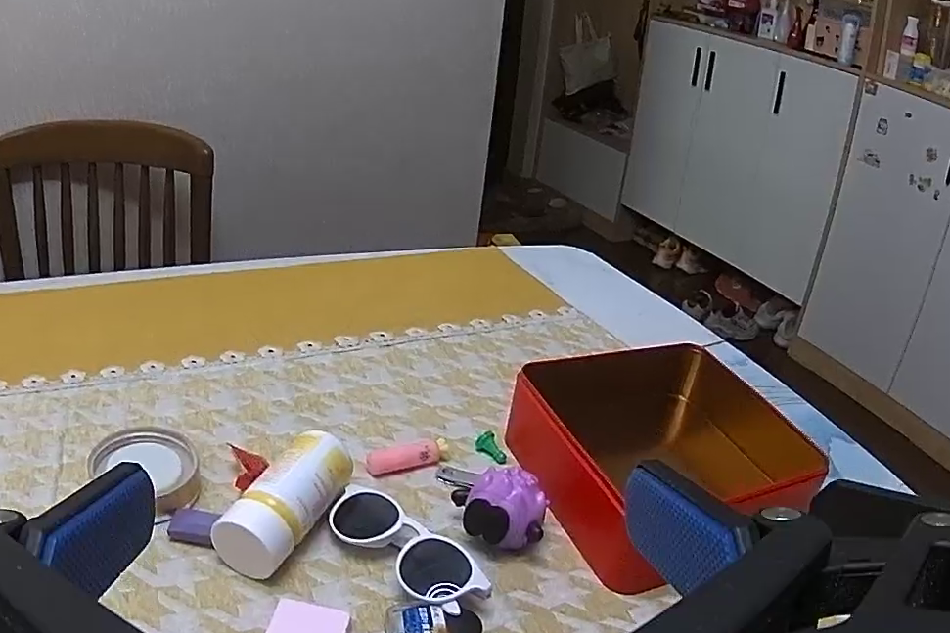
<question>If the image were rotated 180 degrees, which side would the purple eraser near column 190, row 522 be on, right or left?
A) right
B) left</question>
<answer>A</answer>
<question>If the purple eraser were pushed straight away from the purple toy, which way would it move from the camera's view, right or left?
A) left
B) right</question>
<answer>A</answer>
